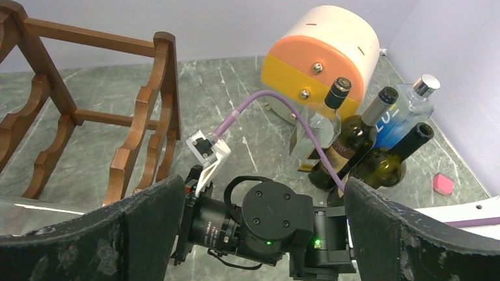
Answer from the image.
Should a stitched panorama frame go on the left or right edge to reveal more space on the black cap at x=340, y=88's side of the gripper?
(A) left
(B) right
B
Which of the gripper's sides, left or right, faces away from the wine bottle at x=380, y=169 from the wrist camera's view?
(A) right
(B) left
B
